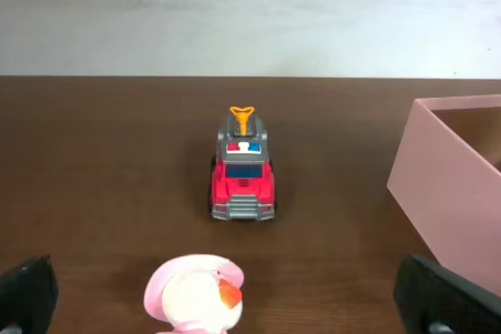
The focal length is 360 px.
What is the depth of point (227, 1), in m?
0.563
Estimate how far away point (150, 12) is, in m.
0.576
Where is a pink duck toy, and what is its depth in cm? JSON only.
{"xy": [194, 291], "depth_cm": 23.0}
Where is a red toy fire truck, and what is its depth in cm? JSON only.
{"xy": [244, 173], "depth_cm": 32.1}
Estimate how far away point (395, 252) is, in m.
0.312
